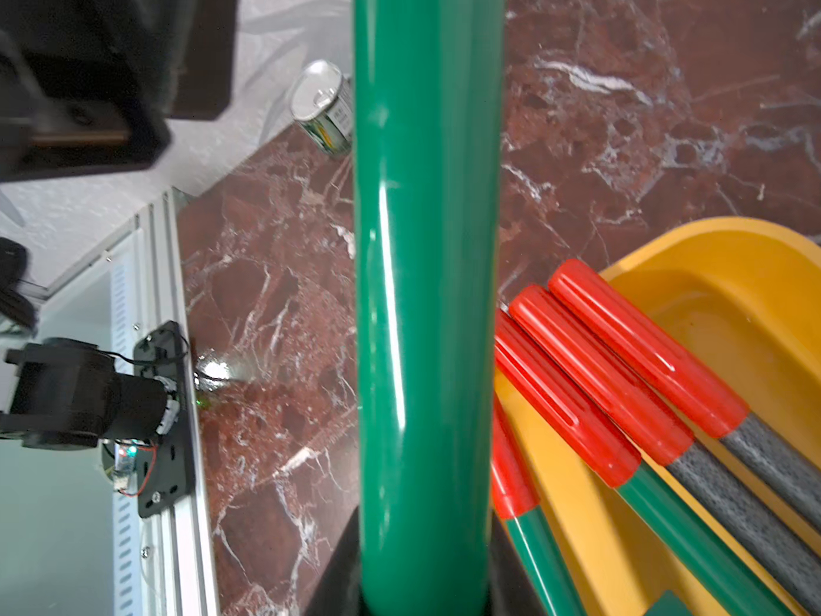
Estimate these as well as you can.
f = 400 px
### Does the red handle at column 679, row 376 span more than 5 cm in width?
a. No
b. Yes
a. No

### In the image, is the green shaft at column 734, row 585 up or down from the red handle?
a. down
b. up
a. down

